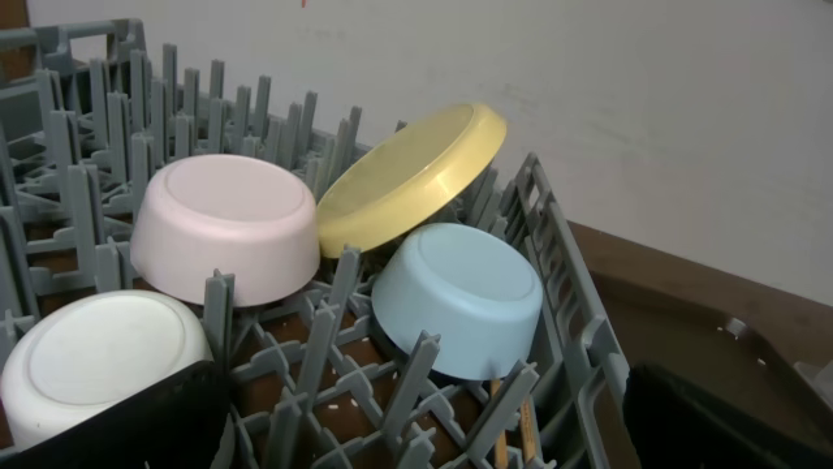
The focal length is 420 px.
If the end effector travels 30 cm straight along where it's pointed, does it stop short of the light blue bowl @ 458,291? No.
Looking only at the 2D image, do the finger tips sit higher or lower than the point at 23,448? Higher.
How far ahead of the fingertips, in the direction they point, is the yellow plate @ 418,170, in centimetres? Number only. 21.0
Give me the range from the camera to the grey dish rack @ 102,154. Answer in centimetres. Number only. 37.1
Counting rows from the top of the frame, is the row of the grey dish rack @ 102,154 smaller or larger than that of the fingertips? Smaller.
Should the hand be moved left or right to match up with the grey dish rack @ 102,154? left
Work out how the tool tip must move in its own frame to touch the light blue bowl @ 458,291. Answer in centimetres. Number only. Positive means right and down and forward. 2.3, 6.4, 13.5
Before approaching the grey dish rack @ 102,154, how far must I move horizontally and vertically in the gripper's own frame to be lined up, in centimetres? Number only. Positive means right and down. -28.1, 2.7
